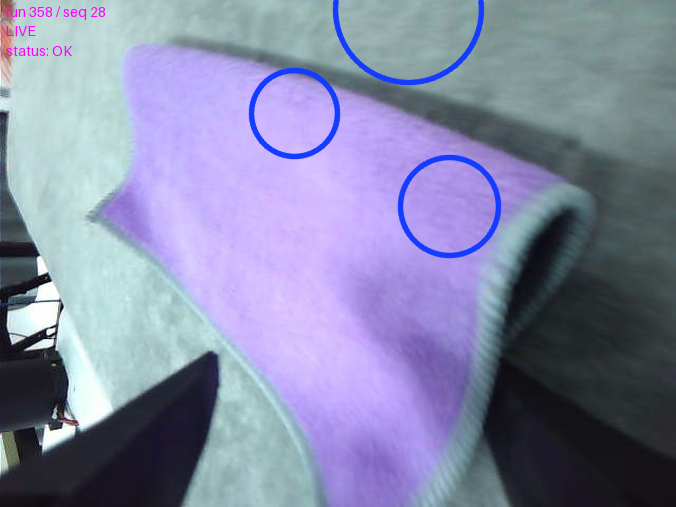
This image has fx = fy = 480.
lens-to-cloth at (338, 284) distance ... 14.6cm
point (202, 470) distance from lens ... 23.8cm
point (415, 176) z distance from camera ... 11.4cm
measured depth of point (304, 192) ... 15.6cm
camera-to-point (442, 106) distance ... 13.2cm
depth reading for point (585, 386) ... 10.5cm
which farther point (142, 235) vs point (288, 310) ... point (142, 235)
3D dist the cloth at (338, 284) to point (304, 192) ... 3.3cm
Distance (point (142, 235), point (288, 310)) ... 12.6cm
